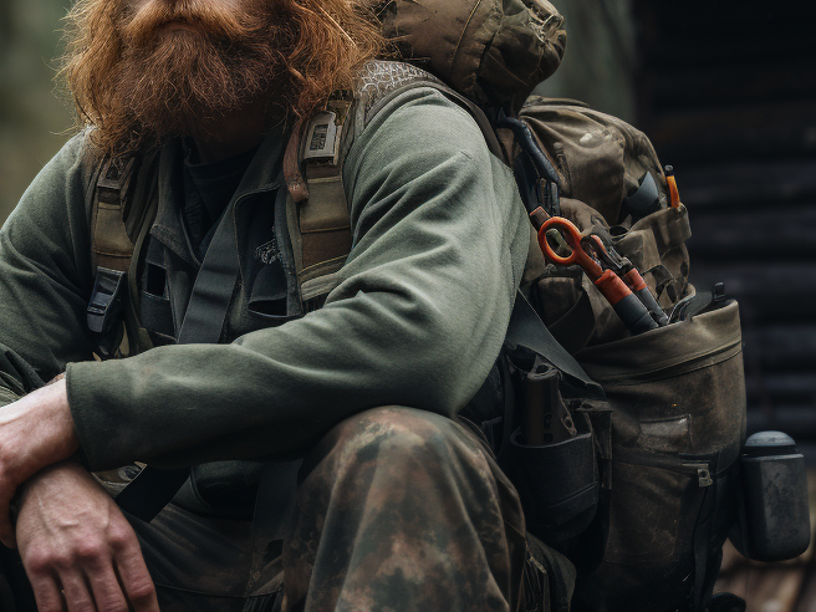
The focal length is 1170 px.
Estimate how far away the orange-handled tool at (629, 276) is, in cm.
256.6
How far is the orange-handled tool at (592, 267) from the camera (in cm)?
248.6
